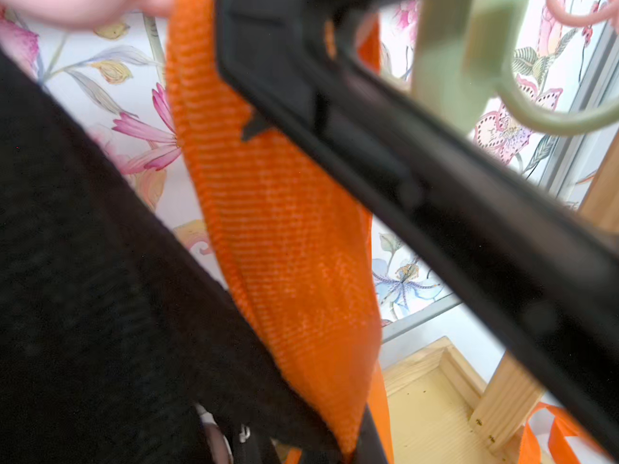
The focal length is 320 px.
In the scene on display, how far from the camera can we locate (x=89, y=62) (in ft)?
0.807

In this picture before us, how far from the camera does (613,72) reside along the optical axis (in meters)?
0.430

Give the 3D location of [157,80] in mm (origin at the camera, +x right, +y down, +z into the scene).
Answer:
(-118, -112, 268)

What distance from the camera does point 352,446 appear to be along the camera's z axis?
0.228 feet

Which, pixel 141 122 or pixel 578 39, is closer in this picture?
pixel 141 122

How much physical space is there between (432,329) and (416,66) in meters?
0.557

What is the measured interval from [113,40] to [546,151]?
0.617 metres

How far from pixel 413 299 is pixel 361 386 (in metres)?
0.571

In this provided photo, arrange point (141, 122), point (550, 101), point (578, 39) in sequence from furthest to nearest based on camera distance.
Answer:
point (550, 101) → point (578, 39) → point (141, 122)

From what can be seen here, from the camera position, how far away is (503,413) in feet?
1.182

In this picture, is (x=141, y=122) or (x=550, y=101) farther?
(x=550, y=101)

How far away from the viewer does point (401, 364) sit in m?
0.450

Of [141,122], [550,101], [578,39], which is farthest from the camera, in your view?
[550,101]

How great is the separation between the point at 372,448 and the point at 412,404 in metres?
0.443

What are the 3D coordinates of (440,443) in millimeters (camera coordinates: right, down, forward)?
(173, 261, 410)

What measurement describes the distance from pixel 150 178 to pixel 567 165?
63.4 centimetres

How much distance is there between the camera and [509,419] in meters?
0.353

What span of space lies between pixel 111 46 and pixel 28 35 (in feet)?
0.145

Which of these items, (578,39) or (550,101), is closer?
(578,39)

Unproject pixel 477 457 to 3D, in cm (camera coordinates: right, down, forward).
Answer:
(21.6, 27.1, 39.5)

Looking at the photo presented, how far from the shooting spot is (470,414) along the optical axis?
0.433m

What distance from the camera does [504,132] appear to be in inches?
18.02

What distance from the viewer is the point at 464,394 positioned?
1.456 ft
